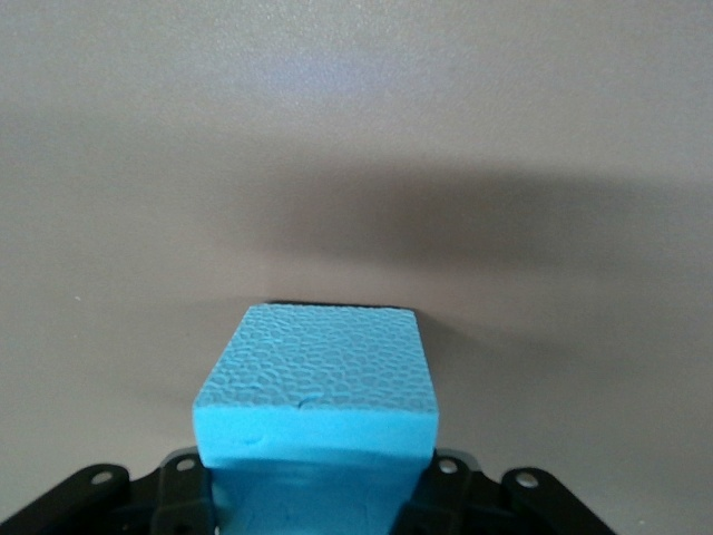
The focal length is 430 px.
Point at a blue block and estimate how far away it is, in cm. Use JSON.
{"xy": [315, 411], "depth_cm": 9.8}
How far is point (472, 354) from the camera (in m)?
0.17
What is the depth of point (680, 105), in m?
0.13
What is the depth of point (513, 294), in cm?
15.9
